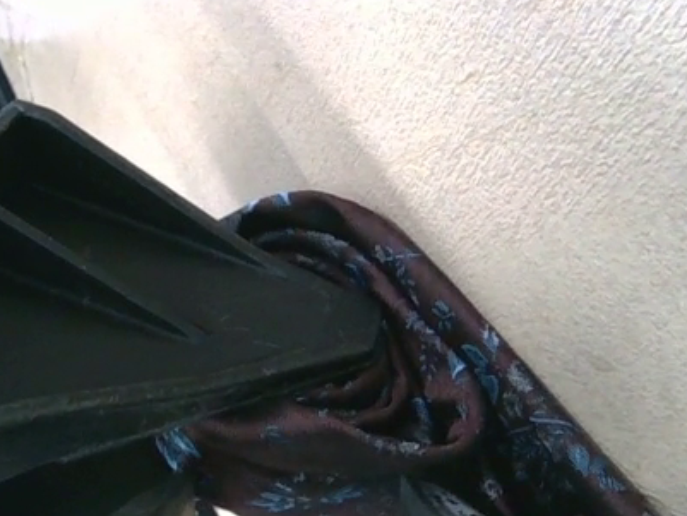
the spot at pixel (578, 482) z distance from camera (cm): 11.9
range to the spot at pixel (391, 162) (cm): 14.8
the spot at pixel (5, 162) camera range (cm): 13.2
nearer the camera, the spot at pixel (441, 11) or the spot at pixel (365, 86): spot at pixel (441, 11)
camera-to-spot at pixel (507, 379) distance (cm): 12.9
depth reading for the spot at pixel (189, 299) (cm): 13.6
3D dist the spot at pixel (5, 162) to the spot at pixel (189, 299) (cm): 4.1
